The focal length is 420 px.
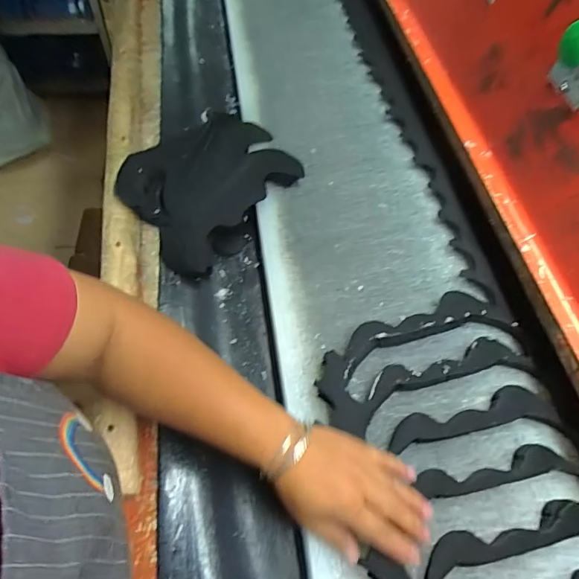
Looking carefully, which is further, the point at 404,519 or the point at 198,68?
the point at 198,68

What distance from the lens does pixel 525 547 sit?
402 millimetres

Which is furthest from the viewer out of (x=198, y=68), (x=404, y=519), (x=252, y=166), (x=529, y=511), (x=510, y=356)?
(x=198, y=68)

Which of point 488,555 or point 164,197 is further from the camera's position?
point 164,197

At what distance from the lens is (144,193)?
573 mm

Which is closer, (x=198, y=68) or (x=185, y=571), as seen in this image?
(x=185, y=571)

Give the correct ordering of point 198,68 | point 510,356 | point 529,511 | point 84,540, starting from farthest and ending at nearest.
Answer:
point 198,68 > point 510,356 > point 529,511 > point 84,540

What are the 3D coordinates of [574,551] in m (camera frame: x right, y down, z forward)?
(0.280, 0.258, 0.415)

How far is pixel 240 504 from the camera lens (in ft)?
1.45

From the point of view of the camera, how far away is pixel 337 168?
658 mm

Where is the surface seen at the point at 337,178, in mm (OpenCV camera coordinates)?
(74, -170, 650)

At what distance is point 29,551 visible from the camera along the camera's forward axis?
189 millimetres

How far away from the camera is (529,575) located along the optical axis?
1.321 ft

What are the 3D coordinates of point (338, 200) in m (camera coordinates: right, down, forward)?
(0.075, -0.135, 0.637)

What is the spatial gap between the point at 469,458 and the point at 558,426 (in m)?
0.11

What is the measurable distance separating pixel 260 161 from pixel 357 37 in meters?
0.38

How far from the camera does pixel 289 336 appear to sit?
0.52m

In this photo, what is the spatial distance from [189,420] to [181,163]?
377 millimetres

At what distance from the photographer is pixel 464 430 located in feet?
1.50

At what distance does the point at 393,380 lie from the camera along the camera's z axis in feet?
1.54

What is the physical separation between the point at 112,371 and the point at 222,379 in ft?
0.33

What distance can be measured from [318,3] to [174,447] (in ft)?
2.97

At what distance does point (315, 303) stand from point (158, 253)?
227 millimetres
